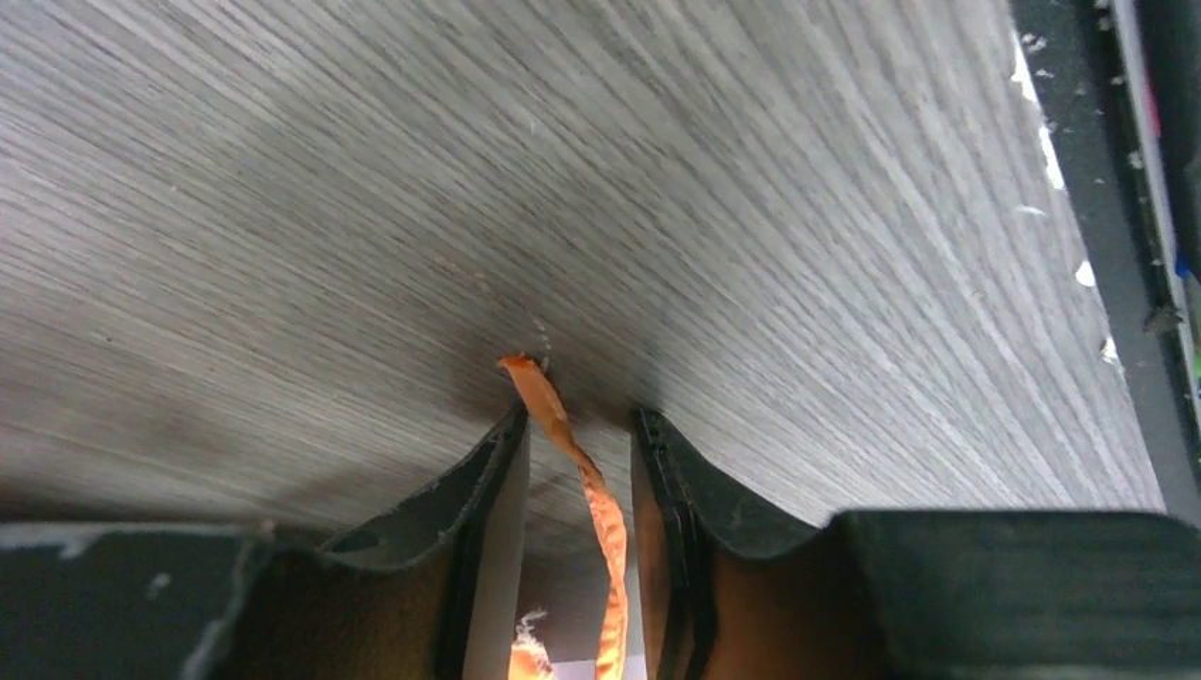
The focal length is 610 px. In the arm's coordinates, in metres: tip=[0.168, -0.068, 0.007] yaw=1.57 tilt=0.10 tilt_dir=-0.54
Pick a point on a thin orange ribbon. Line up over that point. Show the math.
Thin orange ribbon: at (536, 390)
Going straight down, the gripper lands at: (587, 416)
Gap right in the picture ≈ -0.010 m
Gap up in the picture ≈ 0.019 m
Picture right, in the arm's axes = (cos(yaw), sin(yaw)) = (cos(1.57), sin(1.57)) = (0.001, 1.000)
Picture up, in the arm's axes = (-sin(yaw), cos(yaw)) = (-1.000, 0.001)
Move = gap right · picture right + gap up · picture up = -0.010 · (0.001, 1.000) + 0.019 · (-1.000, 0.001) = (-0.019, -0.010) m
New position = tip + move = (0.168, -0.068) + (-0.019, -0.010) = (0.149, -0.078) m
Distance to move = √((-0.019)² + (-0.010)²) = 0.021 m
Lined up before the move (within 0.02 m)? 0.021 ≥ 0.02, so no
